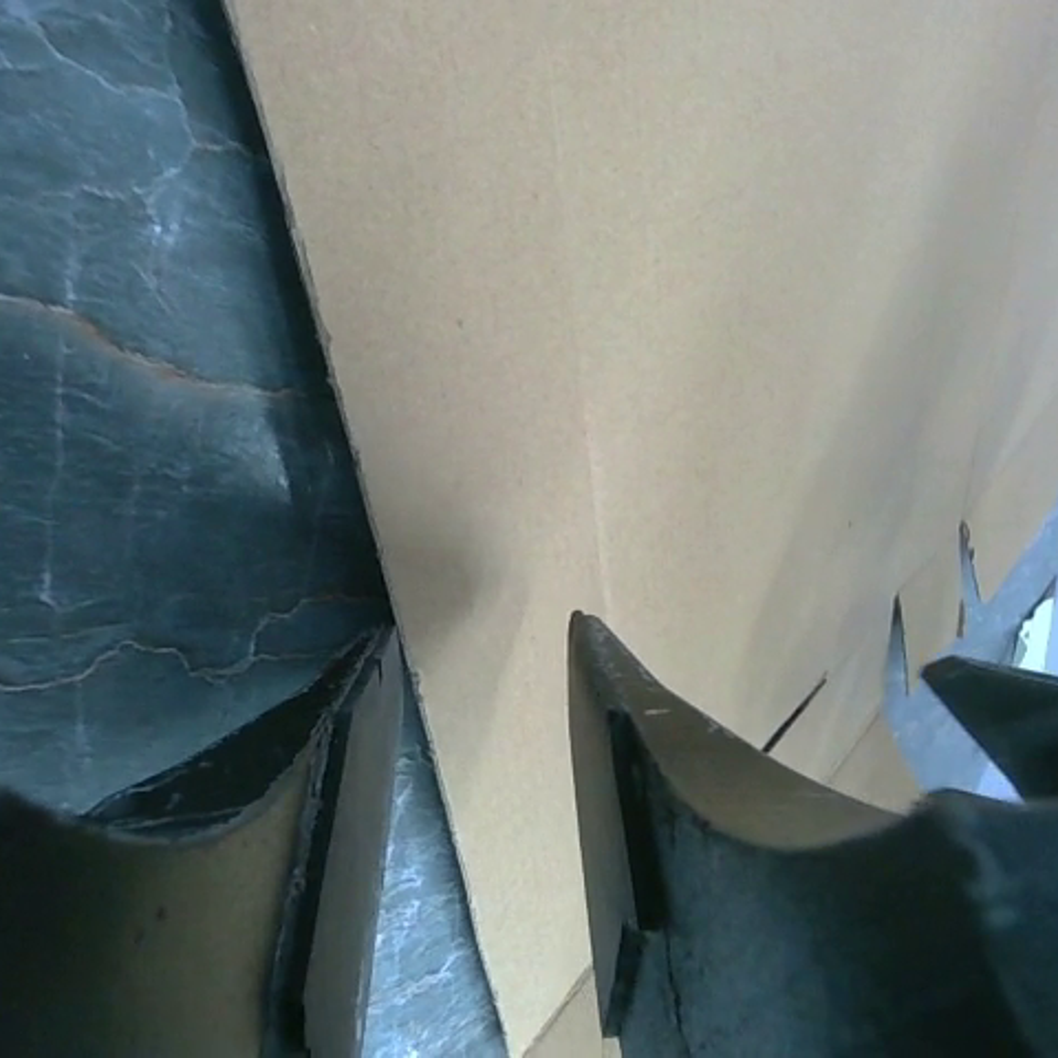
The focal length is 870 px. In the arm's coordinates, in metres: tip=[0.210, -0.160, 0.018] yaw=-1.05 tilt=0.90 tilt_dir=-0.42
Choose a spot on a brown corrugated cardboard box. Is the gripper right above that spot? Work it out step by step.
Brown corrugated cardboard box: pixel (715, 303)
Spot straight below the gripper: (434, 622)
Offset right in the picture ≈ 0.084 m
Offset up in the picture ≈ 0.048 m
Picture right, in the arm's axes = (cos(yaw), sin(yaw)) = (cos(-1.05), sin(-1.05)) = (0.498, -0.867)
Picture up, in the arm's axes = (-sin(yaw), cos(yaw)) = (0.867, 0.498)
Move = offset right * picture right + offset up * picture up = 0.084 * (0.498, -0.867) + 0.048 * (0.867, 0.498) = (0.083, -0.049) m
Goal = tip + move = (0.210, -0.160) + (0.083, -0.049) = (0.293, -0.209) m
Length of the move = sqrt(0.083^2 + (-0.049)^2) = 0.096 m
Lined up (within 0.02 m)? 0.096 >= 0.02, so no
